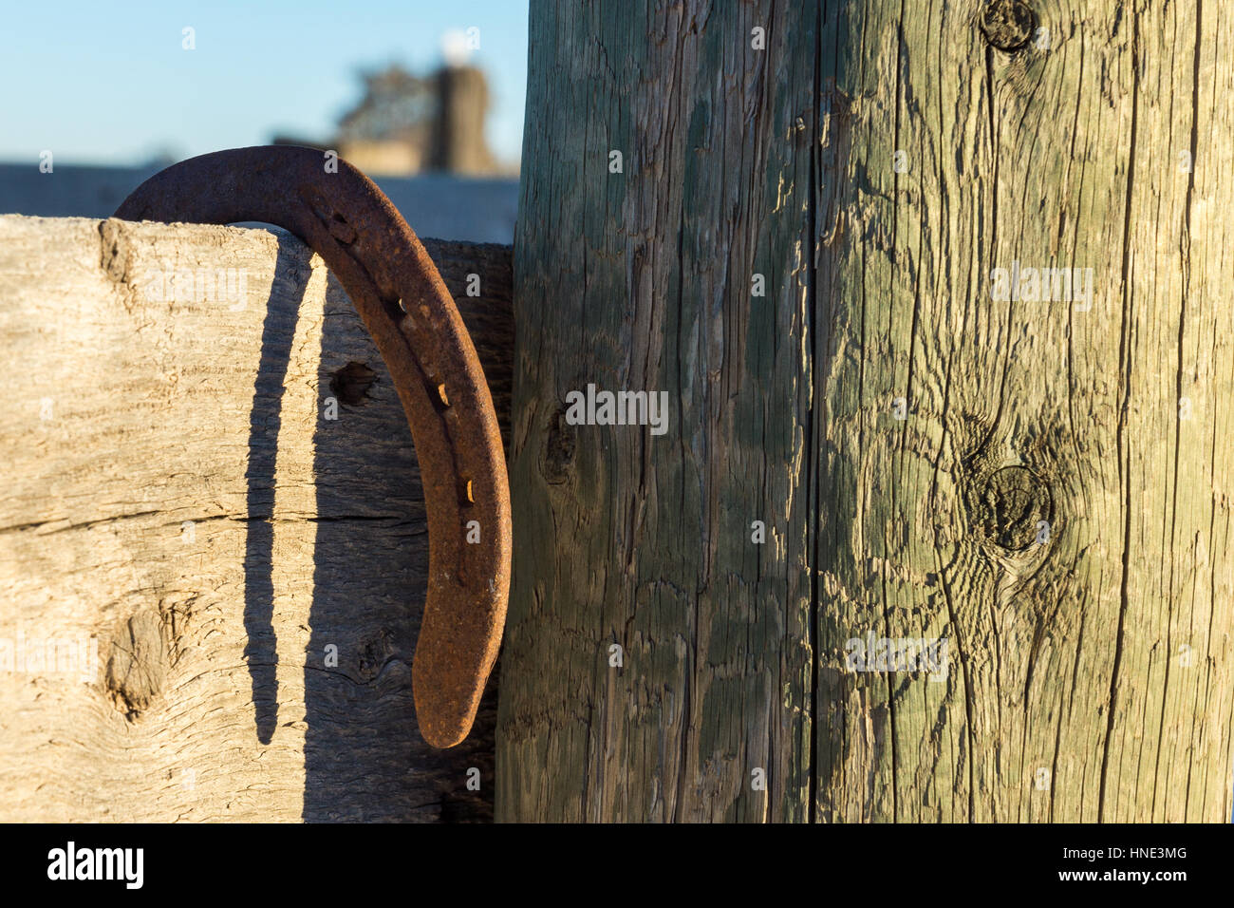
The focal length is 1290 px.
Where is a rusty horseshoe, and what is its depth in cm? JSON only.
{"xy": [416, 378], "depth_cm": 30.2}
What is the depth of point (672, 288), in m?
0.30
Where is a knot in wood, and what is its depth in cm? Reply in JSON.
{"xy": [1015, 506], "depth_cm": 28.1}
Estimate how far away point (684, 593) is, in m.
0.30
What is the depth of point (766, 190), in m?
0.29
